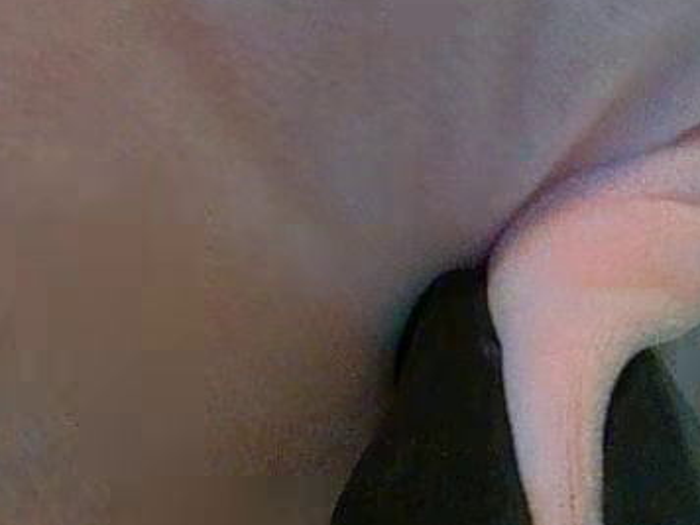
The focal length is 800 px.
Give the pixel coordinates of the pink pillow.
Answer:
(124, 79)

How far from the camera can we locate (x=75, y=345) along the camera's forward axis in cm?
6.3

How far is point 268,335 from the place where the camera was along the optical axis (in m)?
0.074

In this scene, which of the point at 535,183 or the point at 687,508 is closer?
the point at 687,508

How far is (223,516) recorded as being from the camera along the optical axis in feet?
0.254

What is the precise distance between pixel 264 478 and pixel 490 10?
0.048 metres

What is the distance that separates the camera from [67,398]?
64 millimetres

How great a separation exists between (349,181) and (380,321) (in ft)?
0.055

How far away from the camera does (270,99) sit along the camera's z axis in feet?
0.211

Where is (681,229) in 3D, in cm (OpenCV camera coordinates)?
(3.2, -0.3, 7.4)

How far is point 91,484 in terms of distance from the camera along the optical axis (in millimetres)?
68

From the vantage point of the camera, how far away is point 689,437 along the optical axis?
0.060 m

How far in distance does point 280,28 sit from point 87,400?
0.105 feet

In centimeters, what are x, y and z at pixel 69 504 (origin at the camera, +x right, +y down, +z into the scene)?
(-2.2, 1.9, 6.7)

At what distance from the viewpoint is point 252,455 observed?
78mm

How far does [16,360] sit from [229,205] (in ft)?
0.063

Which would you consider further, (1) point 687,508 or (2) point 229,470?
(2) point 229,470
